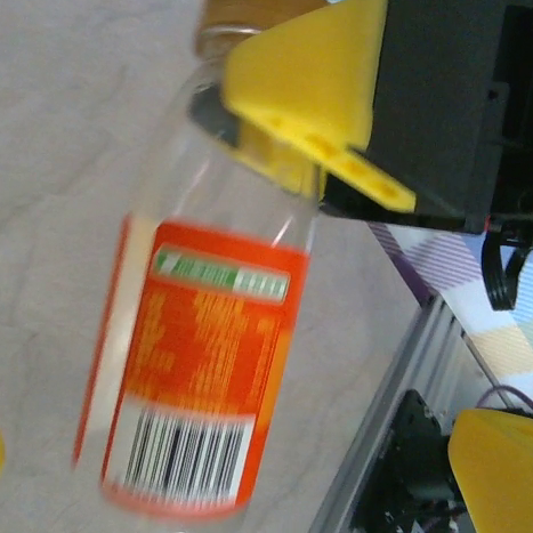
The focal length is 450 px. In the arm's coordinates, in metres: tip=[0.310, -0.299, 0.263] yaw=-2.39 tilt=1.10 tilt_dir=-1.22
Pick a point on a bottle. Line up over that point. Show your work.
Bottle: at (206, 366)
Going straight down, the gripper lands at: (150, 450)
Offset right in the image ≈ 0.006 m
Offset up in the image ≈ 0.019 m
Image right, in the arm's axes = (cos(yaw), sin(yaw)) = (cos(-2.39), sin(-2.39)) = (-0.731, -0.683)
Image up, in the arm's axes = (-sin(yaw), cos(yaw)) = (0.683, -0.731)
Move = offset right * image right + offset up * image up = 0.006 * (-0.731, -0.683) + 0.019 * (0.683, -0.731) = (0.009, -0.018) m
Target = tip + move = (0.310, -0.299) + (0.009, -0.018) = (0.319, -0.317) m
Length of the move = sqrt(0.009^2 + (-0.018)^2) = 0.02012 m
Already lined up (within 0.02 m)? 0.02012 >= 0.02, so no
